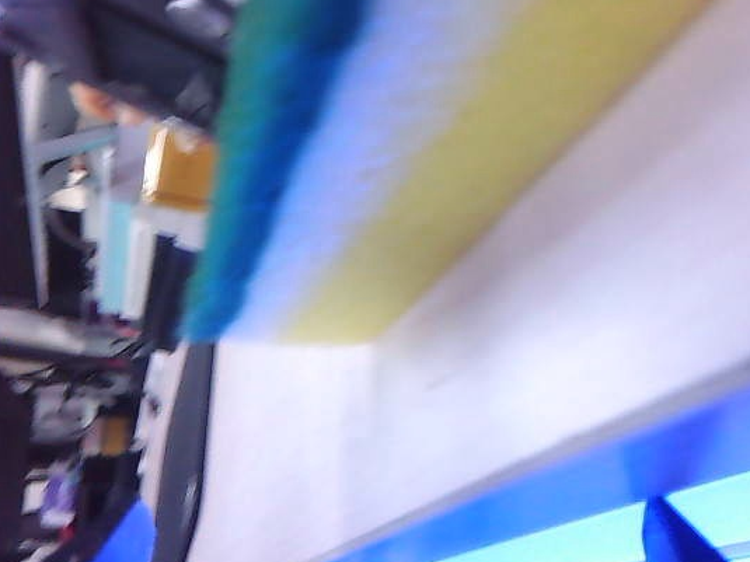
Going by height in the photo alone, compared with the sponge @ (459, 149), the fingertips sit lower.
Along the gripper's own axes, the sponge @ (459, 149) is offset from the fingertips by 1.0 centimeters right, 5.7 centimeters up and 0.4 centimeters back.
